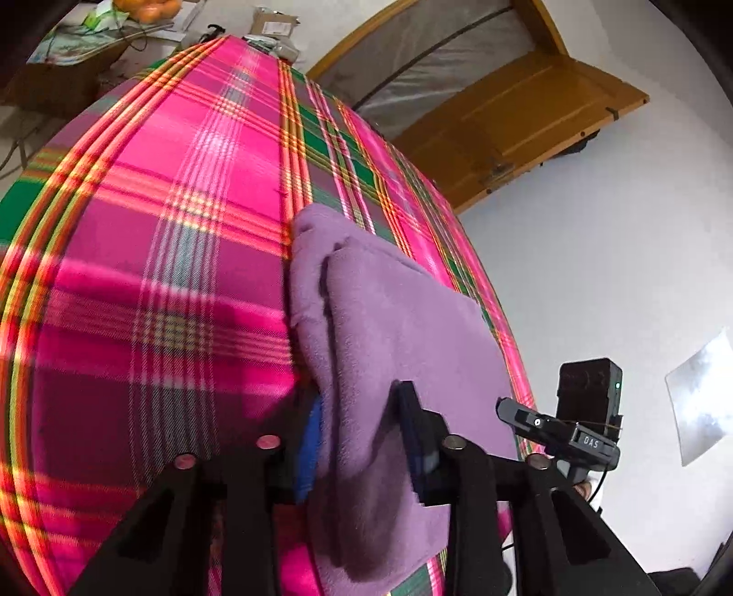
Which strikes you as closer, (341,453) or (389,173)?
(341,453)

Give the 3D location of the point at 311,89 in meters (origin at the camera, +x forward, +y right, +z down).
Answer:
(0.370, -0.091, -0.393)

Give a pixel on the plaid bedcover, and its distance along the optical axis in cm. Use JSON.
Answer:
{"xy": [183, 193], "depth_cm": 11.1}

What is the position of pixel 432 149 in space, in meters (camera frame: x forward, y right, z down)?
(1.397, 0.397, -0.953)

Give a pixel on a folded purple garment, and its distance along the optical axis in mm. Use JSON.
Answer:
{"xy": [403, 330], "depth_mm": 142}

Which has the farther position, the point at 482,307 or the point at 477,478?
the point at 482,307

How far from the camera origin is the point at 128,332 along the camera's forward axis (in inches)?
2.82

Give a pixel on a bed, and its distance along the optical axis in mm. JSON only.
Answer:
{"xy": [161, 257], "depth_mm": 92}

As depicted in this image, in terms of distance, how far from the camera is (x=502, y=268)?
3.886 ft

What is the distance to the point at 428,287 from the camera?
176mm

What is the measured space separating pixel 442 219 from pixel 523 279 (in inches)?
30.48

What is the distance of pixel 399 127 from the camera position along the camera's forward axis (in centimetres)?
168.3

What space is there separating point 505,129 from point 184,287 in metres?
1.530

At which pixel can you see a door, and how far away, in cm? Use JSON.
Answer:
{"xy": [527, 119], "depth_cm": 96.4}

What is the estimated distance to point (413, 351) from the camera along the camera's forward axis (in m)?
0.142

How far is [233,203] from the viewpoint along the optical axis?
0.135m

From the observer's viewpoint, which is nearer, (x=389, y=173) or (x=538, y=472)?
(x=538, y=472)

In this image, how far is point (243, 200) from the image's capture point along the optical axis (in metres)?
0.142

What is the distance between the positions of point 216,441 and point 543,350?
3.896 ft

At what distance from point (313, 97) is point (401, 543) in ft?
1.703

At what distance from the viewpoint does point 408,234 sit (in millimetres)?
326
